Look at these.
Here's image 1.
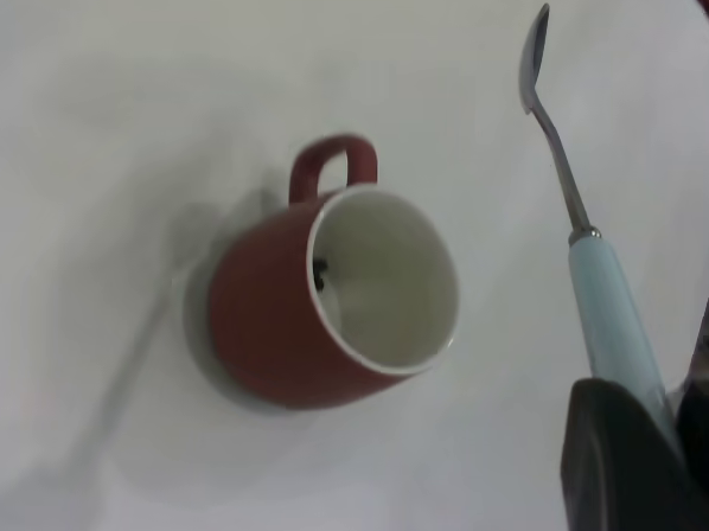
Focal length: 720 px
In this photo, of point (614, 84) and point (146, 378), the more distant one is point (614, 84).
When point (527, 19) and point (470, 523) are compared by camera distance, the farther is point (527, 19).
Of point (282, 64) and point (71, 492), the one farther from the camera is point (282, 64).
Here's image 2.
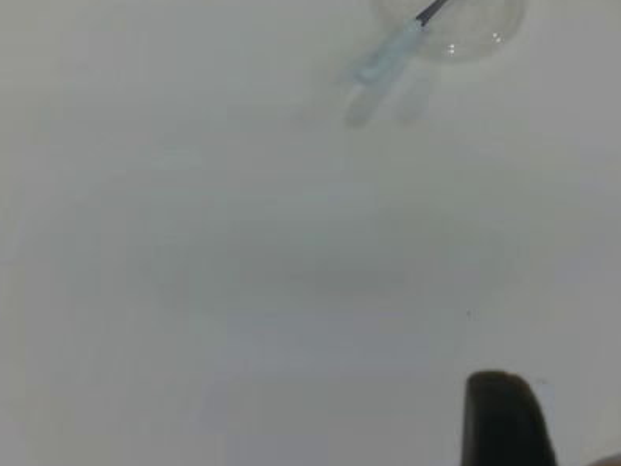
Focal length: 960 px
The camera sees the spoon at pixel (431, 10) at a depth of 0.567 meters.
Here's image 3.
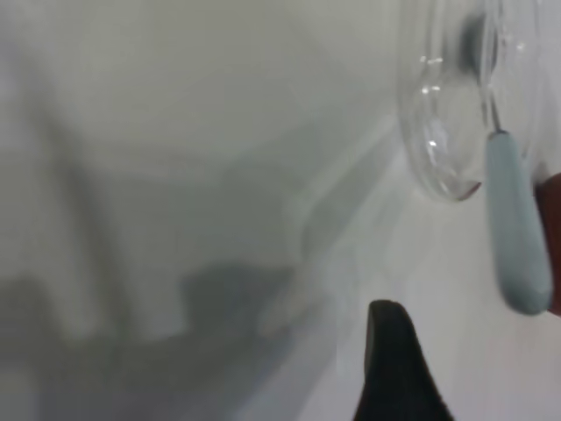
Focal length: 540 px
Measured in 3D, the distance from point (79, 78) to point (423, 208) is 0.145 meters.
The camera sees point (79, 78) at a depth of 0.083 meters.
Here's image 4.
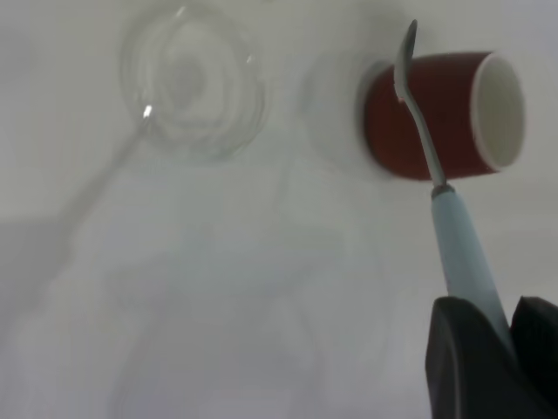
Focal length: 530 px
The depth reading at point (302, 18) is 0.361 meters.
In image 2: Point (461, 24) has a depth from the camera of 0.565 meters.
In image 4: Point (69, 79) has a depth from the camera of 0.260 meters.
